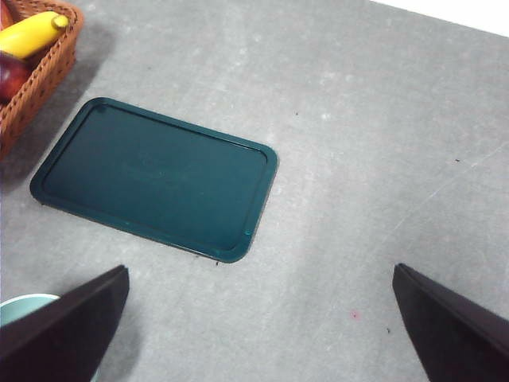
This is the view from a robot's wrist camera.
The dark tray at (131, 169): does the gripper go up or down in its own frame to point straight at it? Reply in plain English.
To aim directly at the dark tray at (131, 169), the end effector must shift, in its own frame, down.
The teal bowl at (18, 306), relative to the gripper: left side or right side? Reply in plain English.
The teal bowl at (18, 306) lies to the gripper's left.
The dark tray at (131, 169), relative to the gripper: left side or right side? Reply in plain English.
The dark tray at (131, 169) lies to the gripper's left.
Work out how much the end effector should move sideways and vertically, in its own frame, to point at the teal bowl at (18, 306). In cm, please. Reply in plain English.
Aligning the claw with the teal bowl at (18, 306) in the gripper's own frame takes 22.0 cm left and 14.4 cm down.
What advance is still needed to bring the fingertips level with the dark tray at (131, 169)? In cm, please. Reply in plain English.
The along-axis distance from the fingertips to the dark tray at (131, 169) works out to 31.9 cm.
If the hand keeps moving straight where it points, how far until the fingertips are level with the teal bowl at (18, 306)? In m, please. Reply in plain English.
Along where the gripper points, the separation between its tips and the teal bowl at (18, 306) is 0.161 m.
